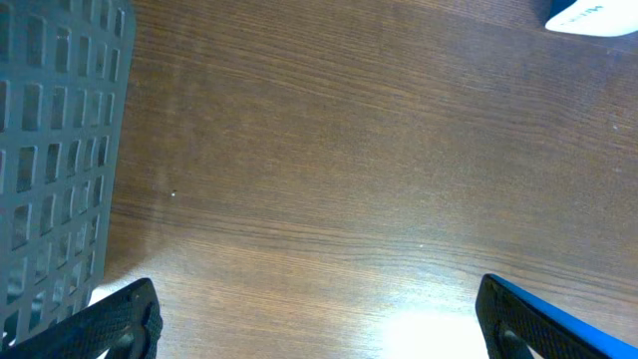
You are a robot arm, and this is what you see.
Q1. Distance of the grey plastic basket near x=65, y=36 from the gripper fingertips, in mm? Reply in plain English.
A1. Straight-line range from the fingertips to the grey plastic basket near x=65, y=36: 244mm.

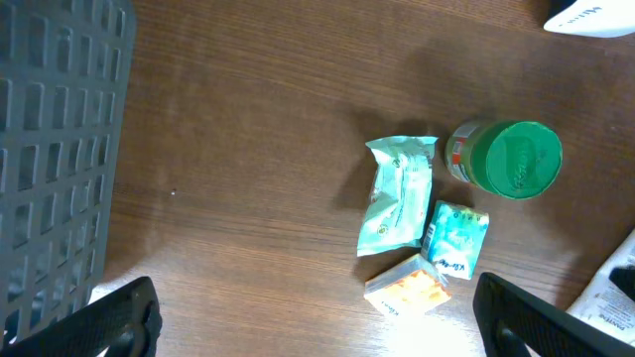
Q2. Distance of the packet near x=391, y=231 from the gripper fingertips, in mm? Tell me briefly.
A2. Straight-line range from the fingertips to the packet near x=391, y=231: 234mm.

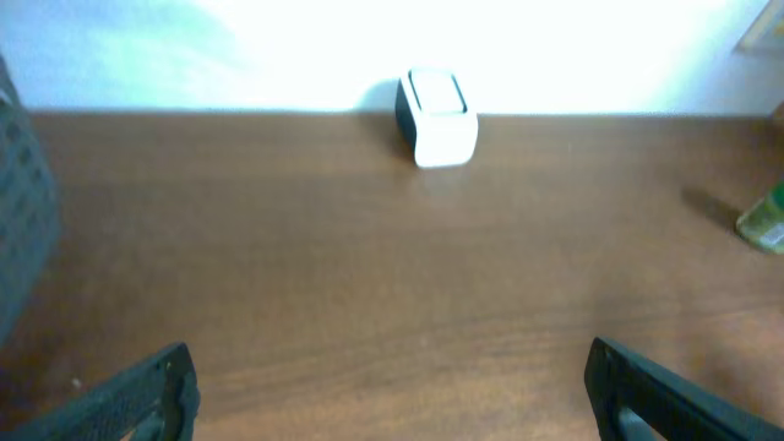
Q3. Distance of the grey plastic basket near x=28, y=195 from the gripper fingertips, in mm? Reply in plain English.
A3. Straight-line range from the fingertips to the grey plastic basket near x=28, y=195: 388mm.

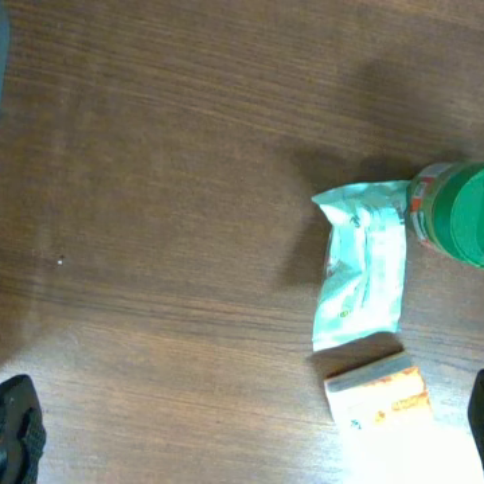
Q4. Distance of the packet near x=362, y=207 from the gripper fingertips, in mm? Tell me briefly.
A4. Straight-line range from the fingertips to the packet near x=362, y=207: 222mm.

